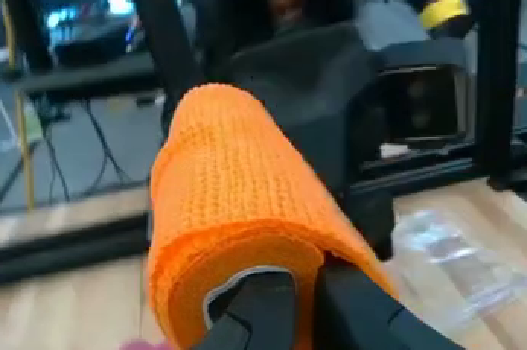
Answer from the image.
Operator: Must the jaws be moved left so they line up with the roll at (244, 207)?
Robot: yes
Operator: Looking at this wrist-camera photo, should the end effector go up or down to be pointed right at the roll at (244, 207)?
Robot: up
